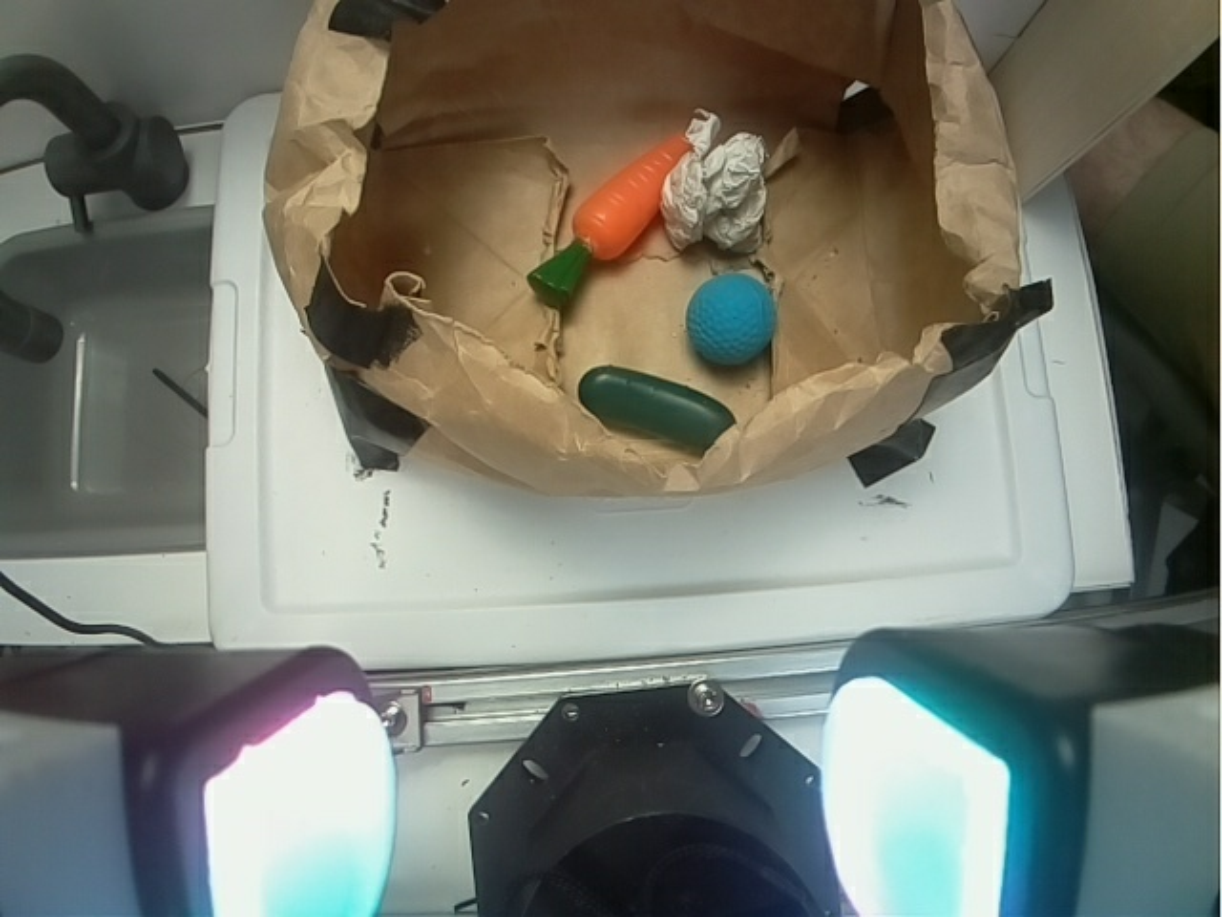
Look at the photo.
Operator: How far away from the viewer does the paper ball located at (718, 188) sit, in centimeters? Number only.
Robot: 26.3
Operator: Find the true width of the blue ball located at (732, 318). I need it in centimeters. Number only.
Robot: 3.9
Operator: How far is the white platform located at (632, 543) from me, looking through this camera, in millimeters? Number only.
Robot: 287
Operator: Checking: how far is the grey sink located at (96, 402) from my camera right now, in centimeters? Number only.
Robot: 41.1
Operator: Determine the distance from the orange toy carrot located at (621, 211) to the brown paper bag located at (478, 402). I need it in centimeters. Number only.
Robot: 15.0
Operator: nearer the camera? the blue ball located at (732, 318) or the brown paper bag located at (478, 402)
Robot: brown paper bag
